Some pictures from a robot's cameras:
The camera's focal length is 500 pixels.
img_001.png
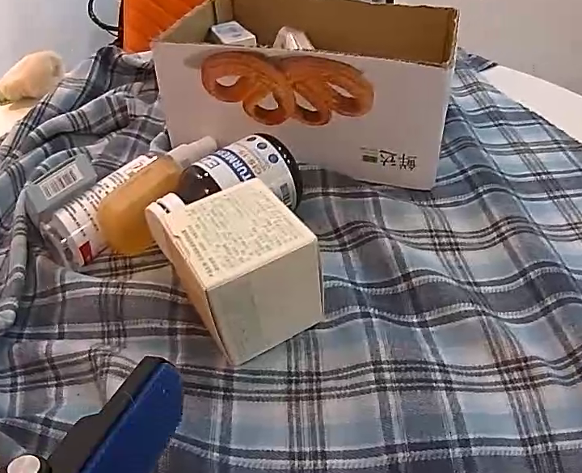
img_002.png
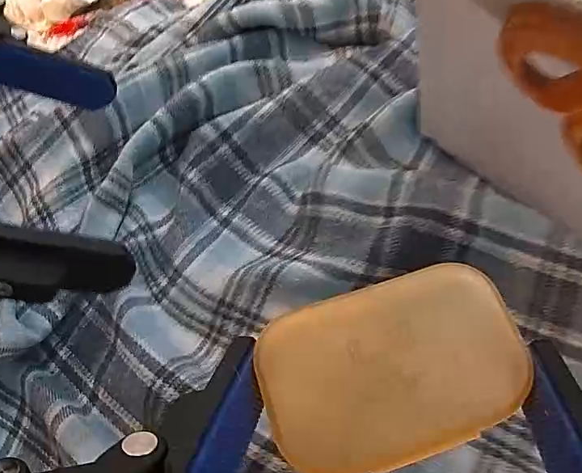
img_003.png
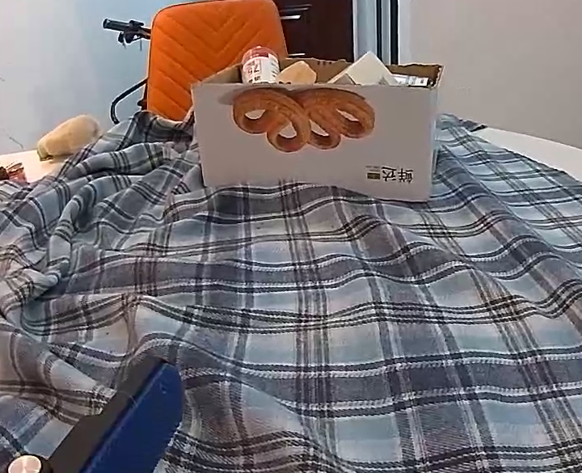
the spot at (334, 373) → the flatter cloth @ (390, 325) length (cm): 4
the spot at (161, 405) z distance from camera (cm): 10
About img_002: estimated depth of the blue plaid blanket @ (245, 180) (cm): 22
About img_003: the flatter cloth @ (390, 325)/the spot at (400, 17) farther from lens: spot at (400, 17)
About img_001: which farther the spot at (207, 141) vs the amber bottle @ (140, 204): spot at (207, 141)
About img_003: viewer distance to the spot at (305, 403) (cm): 21
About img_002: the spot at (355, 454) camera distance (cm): 10
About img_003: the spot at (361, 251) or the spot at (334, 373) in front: spot at (334, 373)
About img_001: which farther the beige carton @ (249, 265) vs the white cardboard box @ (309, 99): white cardboard box
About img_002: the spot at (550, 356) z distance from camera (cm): 10
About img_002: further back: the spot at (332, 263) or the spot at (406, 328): spot at (332, 263)
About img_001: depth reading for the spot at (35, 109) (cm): 43
